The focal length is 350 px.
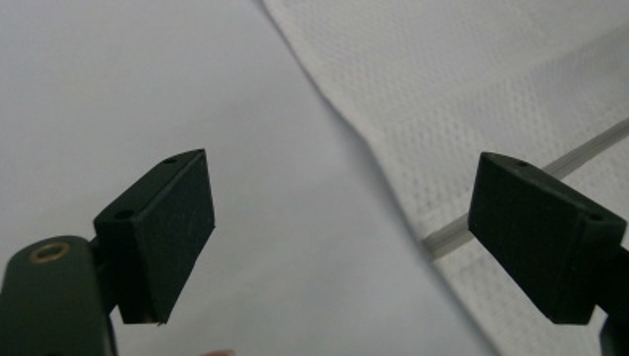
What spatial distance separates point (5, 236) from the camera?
156 millimetres

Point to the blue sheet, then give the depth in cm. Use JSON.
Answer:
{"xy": [100, 84], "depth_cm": 19.9}

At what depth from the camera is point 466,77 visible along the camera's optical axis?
0.797 feet

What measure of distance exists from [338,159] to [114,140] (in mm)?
121

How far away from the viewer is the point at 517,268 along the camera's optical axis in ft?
0.29

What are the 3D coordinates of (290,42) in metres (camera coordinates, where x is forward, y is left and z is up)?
(0.234, 0.016, 0.091)

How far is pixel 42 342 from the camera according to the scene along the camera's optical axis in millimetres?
50

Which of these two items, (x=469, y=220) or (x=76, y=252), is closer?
(x=76, y=252)

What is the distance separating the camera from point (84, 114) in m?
0.19

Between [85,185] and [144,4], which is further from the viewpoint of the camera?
[144,4]

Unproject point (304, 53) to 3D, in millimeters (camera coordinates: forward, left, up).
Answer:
(231, 6, 83)

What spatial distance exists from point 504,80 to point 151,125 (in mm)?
237

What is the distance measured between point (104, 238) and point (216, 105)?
0.476 ft

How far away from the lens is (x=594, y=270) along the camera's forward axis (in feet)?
0.24

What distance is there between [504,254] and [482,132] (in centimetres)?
15.1

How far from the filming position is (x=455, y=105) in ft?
0.75

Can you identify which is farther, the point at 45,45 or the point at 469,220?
the point at 45,45

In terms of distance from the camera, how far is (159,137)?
0.19m
